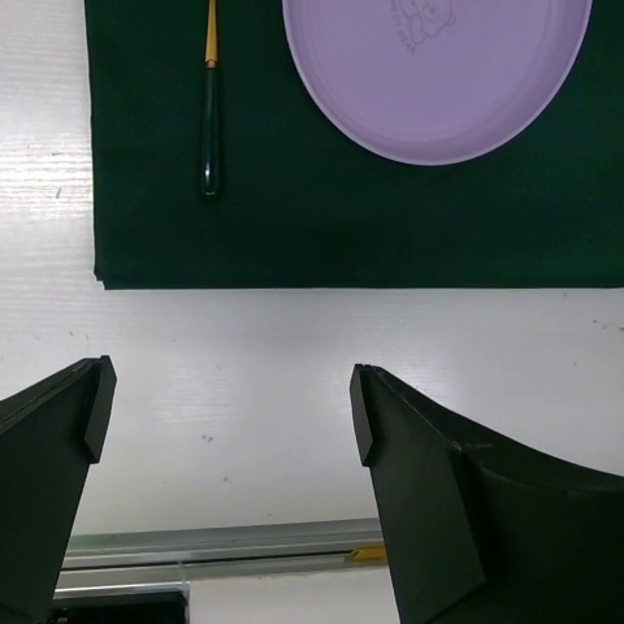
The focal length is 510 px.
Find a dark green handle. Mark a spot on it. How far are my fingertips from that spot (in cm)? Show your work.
Where the fingertips would meet: at (228, 374), depth ≈ 14.9 cm
Dark green handle: at (211, 133), depth ≈ 33.8 cm
Forward = object depth − fingertip depth = 33.8 − 14.9 = 18.9 cm
Right of the fingertips ≈ -1.9 cm
Down from the fingertips ≈ -13.8 cm
Distance = √(forward² + right² + down²) = √(18.9² + (-1.9)² + (-13.8)²) = 23.5 cm
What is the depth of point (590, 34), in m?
0.350
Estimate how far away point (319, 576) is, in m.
0.444
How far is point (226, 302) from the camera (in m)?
0.377
